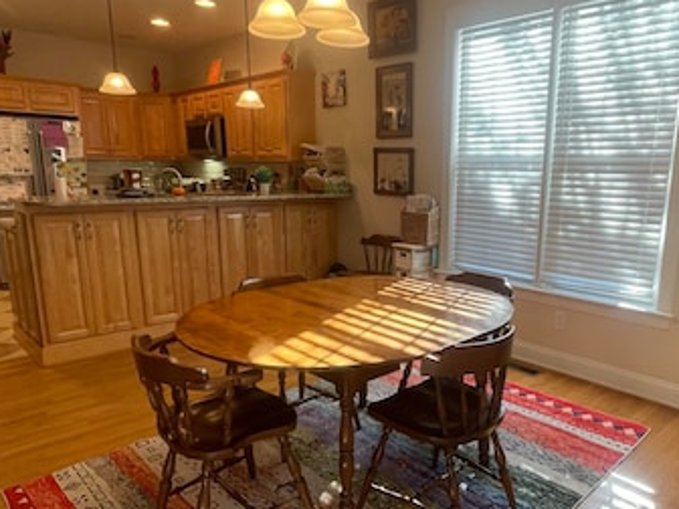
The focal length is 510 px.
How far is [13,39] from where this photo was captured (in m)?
6.35

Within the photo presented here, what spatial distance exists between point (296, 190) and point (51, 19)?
10.1ft

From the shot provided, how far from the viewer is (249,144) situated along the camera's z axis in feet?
18.6

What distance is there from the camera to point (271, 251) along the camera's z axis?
4.66 m

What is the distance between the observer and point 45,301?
12.1 feet

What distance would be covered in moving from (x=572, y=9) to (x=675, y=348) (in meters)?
2.12

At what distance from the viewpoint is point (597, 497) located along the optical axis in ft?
6.46

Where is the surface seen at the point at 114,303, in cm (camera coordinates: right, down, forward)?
(-159, 38, 399)

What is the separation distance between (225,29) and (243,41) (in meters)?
0.23

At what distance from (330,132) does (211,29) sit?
6.73ft

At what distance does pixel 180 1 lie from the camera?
495 centimetres

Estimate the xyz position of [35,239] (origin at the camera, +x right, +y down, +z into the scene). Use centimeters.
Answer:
(-191, -8, 364)

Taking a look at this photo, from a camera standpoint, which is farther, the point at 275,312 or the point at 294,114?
the point at 294,114

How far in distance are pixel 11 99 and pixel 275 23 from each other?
4.96 m

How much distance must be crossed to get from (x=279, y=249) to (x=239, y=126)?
1.79 meters

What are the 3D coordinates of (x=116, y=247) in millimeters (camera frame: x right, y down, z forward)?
(-1548, -31, 3949)

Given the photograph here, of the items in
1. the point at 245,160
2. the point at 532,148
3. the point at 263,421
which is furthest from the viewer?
the point at 245,160

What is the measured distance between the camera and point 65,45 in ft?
21.9

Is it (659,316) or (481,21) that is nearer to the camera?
(659,316)

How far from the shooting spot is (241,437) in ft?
5.78

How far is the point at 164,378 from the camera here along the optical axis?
64.4 inches

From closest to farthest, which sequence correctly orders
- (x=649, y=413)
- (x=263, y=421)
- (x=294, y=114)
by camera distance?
(x=263, y=421), (x=649, y=413), (x=294, y=114)

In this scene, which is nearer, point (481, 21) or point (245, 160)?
point (481, 21)
